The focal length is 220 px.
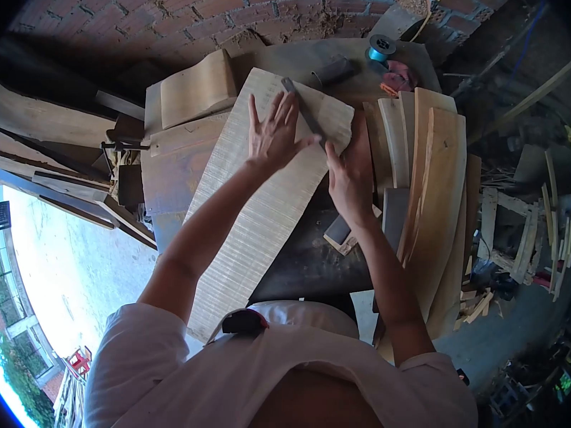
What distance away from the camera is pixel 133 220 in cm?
87.1

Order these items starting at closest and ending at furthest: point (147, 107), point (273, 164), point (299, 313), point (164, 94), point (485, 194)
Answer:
point (273, 164), point (299, 313), point (164, 94), point (147, 107), point (485, 194)

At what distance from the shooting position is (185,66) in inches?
30.46

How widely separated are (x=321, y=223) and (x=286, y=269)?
0.14m

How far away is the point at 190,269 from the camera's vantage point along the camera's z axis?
0.28 meters

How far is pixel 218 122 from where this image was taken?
1.606 feet

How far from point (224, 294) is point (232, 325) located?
34.8 centimetres

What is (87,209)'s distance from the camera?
113.1cm

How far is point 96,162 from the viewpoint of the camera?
0.85m

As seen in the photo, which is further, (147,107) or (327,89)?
(147,107)

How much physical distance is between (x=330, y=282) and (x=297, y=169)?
0.966 feet

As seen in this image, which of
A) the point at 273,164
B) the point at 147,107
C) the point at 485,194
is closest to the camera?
the point at 273,164

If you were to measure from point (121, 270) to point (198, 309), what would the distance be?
145.6 cm

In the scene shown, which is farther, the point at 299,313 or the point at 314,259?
the point at 314,259

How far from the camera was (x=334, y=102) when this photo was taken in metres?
0.39

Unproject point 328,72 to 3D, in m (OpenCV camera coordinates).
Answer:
(0.099, -0.331, 0.430)

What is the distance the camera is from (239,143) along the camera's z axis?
439mm

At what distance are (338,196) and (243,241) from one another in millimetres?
242

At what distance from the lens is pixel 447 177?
337mm

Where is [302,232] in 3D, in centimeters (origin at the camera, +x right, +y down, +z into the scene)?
(4.1, 4.4, 52.6)

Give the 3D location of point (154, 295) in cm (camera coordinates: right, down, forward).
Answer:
(-15.5, 9.6, 21.3)

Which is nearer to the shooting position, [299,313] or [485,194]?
[299,313]

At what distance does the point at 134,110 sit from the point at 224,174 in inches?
24.00
